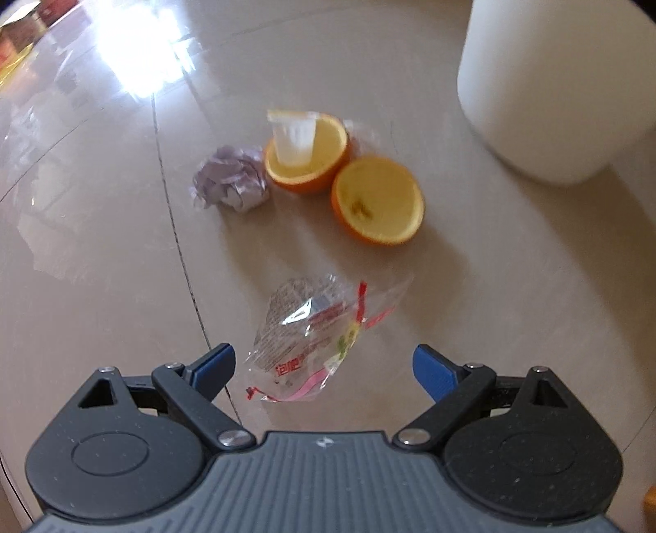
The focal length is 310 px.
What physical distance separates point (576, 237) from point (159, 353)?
0.440 m

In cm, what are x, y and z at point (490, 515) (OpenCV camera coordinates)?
(3.0, 4.2, 3.6)

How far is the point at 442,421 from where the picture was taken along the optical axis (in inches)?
2.65

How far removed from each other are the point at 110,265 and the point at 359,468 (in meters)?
0.326

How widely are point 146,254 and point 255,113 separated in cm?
19.6

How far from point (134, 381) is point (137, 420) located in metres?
0.031

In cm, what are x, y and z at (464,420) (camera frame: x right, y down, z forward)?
(3.9, 3.8, 7.1)

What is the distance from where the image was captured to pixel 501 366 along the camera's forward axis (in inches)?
8.79

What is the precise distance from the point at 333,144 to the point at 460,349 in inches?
7.87

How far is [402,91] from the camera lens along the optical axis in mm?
304

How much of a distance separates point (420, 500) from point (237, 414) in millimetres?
219

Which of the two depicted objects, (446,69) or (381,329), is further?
(446,69)

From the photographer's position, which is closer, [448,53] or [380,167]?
[380,167]

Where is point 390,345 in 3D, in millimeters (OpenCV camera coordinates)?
(53, 50, 235)

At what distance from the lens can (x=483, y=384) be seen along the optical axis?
8.2 centimetres

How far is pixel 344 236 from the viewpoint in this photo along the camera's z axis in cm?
26.2

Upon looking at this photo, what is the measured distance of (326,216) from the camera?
0.268m

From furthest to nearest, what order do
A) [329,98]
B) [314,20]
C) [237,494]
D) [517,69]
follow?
[314,20]
[329,98]
[517,69]
[237,494]

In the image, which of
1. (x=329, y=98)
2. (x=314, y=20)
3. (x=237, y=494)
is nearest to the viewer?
(x=237, y=494)

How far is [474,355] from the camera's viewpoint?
228 mm

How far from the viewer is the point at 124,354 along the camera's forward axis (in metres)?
0.247

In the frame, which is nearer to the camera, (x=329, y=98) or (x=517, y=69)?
(x=517, y=69)

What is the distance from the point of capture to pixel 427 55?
0.323 m
